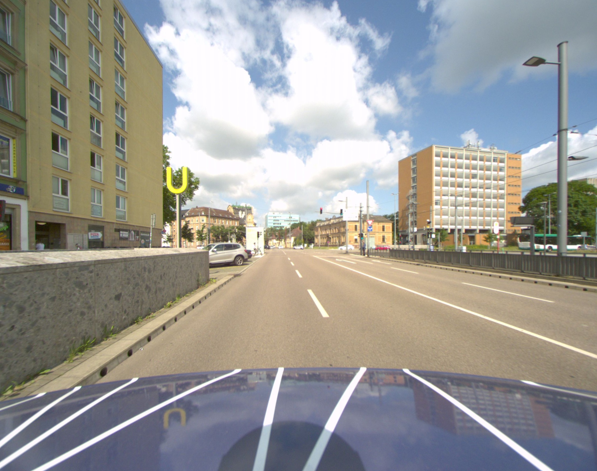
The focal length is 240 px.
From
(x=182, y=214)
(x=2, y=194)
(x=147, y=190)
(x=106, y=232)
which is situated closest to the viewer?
(x=2, y=194)

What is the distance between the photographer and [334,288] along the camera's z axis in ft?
28.8

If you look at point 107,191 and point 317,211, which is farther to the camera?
point 317,211

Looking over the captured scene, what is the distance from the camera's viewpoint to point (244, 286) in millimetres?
9321

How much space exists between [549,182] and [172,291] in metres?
110

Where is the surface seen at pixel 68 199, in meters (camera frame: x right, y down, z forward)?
(-15.18, -2.35, 15.09)

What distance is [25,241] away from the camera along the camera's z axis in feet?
40.1

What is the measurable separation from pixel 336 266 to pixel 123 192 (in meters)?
19.4

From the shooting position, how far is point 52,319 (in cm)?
265

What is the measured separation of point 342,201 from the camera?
131ft

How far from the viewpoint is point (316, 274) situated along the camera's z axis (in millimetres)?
12711

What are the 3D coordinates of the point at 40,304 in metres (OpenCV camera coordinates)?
(-2.92, 0.77, 2.50)

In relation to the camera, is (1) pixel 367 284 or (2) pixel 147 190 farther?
(2) pixel 147 190

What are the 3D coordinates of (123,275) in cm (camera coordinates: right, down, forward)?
(-304, 71, 398)

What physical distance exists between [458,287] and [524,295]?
5.81 feet

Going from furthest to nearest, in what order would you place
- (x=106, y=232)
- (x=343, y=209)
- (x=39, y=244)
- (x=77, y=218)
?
1. (x=343, y=209)
2. (x=106, y=232)
3. (x=77, y=218)
4. (x=39, y=244)

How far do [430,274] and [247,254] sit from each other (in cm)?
1144

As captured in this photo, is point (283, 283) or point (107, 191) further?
point (107, 191)

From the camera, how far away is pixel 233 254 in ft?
53.5

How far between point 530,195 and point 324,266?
96.1 meters

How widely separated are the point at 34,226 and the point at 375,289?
18182 mm

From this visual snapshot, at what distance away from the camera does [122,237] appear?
800 inches

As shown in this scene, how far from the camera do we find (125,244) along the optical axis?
2074 centimetres
